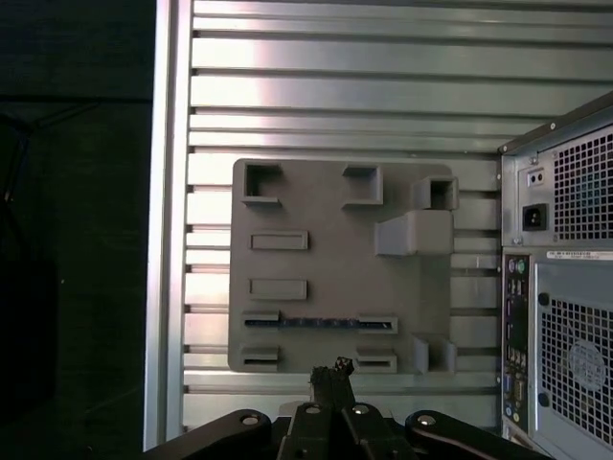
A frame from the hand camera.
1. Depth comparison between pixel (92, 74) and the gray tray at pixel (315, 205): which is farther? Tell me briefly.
The more distant is pixel (92, 74).
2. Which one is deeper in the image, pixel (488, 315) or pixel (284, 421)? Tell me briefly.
Pixel (488, 315) is more distant.
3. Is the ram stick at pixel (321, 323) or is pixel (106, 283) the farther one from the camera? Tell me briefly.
Pixel (106, 283) is further away.
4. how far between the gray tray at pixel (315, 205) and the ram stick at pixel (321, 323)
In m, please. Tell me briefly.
They're about 0.11 m apart.
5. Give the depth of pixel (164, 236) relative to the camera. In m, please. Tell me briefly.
Somewhere near 0.38 m.
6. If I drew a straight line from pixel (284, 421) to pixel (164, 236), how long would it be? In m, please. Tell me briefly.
Roughly 0.31 m in a straight line.
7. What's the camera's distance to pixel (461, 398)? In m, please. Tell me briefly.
0.38 m from the camera.
